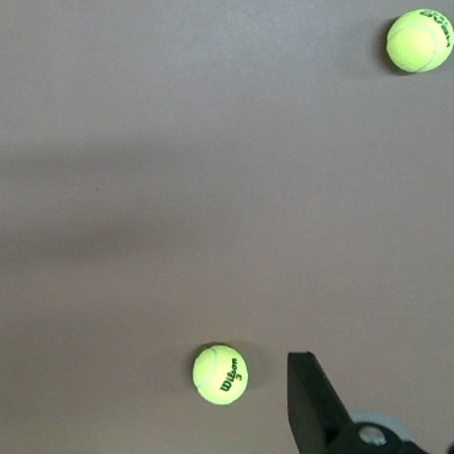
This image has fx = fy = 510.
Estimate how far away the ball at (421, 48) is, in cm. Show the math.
Physical size ≈ 6.4 cm
Endpoints: (421, 9), (421, 71)
Size in the image = 71 - 9 = 62 px
Depth = focal length * physical size / size in the image = 510 * 6.4 / 62 = 52.6 cm
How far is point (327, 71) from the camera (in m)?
0.588
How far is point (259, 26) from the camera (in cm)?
58.0
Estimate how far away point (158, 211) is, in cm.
62.3
